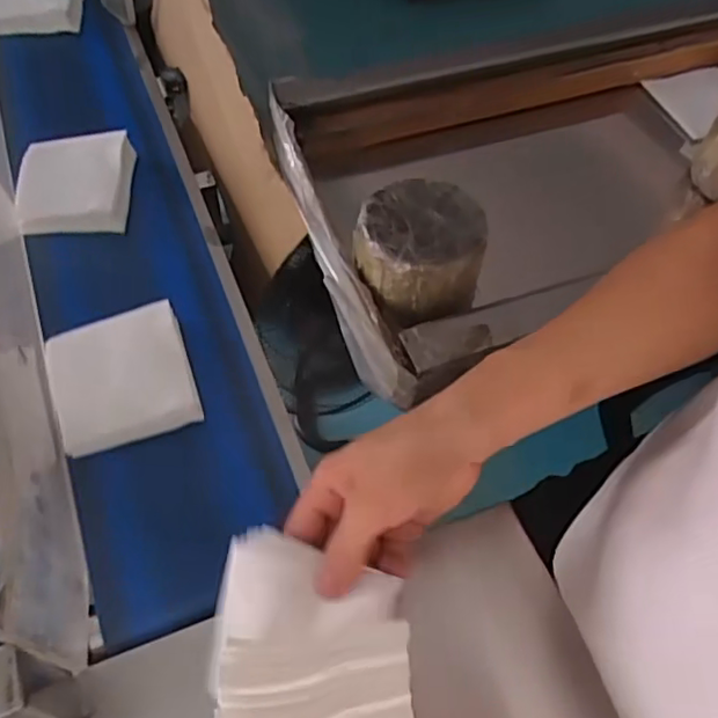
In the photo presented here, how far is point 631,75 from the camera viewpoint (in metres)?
0.679

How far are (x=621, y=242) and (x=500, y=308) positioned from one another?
0.403 m

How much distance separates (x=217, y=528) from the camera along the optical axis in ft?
1.566

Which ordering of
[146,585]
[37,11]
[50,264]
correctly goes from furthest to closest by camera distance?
1. [37,11]
2. [50,264]
3. [146,585]

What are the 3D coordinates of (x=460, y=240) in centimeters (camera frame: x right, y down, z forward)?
(6.7, -7.9, 45.7)

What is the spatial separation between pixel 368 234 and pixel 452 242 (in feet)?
0.183

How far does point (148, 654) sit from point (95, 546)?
0.084m

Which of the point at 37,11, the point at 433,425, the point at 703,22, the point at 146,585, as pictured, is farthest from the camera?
the point at 37,11

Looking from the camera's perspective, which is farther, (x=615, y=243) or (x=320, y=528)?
(x=615, y=243)

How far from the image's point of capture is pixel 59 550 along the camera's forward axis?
1.348ft

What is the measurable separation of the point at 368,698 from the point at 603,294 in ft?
0.844

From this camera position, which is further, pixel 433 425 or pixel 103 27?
pixel 103 27

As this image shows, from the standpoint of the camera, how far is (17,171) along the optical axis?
0.649m

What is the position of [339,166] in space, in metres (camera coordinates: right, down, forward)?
(-0.017, -0.174, 0.624)

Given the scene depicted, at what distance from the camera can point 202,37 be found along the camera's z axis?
667 millimetres

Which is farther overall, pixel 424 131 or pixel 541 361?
pixel 424 131

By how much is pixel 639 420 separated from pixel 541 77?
33.8 centimetres

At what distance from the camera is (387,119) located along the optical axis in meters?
0.614

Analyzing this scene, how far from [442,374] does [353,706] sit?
200 mm

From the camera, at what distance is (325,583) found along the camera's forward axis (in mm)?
397

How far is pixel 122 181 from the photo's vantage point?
1.998 feet

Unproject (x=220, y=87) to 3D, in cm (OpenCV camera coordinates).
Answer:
(-12.9, -25.4, 64.5)

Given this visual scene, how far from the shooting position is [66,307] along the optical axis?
61.5cm
